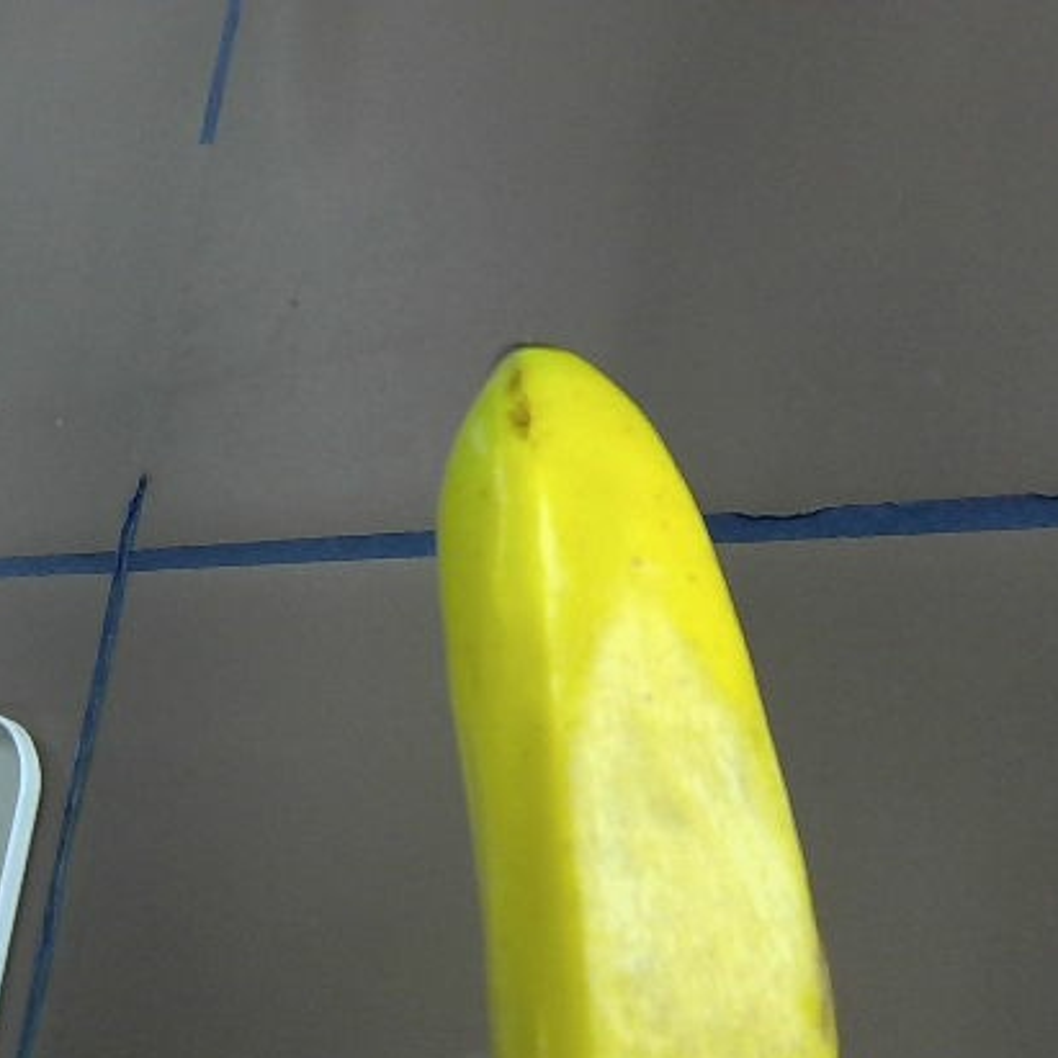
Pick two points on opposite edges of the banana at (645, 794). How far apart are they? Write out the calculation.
Actual span ≈ 3.7 cm
Edges: (470, 813), (780, 781)
Span in pixels = √((780 − 470)² + (813 − 781)²) = 312 px
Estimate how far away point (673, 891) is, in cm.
12.8
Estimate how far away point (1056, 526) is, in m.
0.322
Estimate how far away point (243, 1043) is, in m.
0.424
